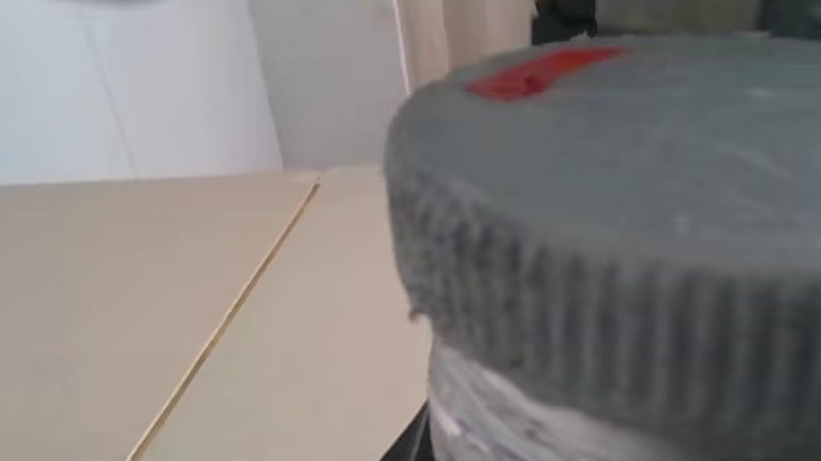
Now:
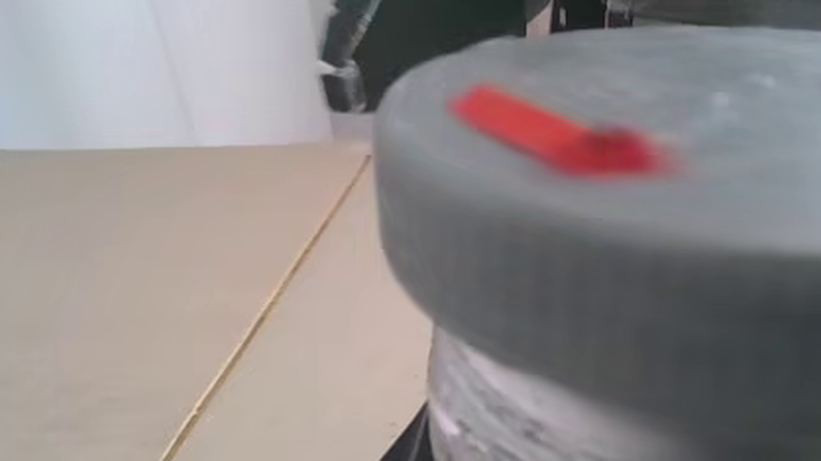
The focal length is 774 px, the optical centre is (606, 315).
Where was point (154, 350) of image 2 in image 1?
[86, 395]
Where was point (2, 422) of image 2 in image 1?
out of view
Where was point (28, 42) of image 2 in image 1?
out of view
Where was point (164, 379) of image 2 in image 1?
[96, 426]
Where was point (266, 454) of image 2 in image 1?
out of view
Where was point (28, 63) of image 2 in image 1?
out of view
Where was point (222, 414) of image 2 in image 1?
out of view
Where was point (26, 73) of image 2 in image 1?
out of view
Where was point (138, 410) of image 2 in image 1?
out of view
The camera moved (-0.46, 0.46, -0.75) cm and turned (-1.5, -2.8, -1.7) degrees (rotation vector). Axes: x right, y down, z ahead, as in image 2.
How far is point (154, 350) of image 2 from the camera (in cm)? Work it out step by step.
Match in image 1: (86, 395)
Lens distortion: too large to triangulate
Depth ~ 42.1 cm
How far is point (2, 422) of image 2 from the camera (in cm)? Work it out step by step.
Match in image 1: out of view, so can't triangulate
Depth ~ 37.1 cm
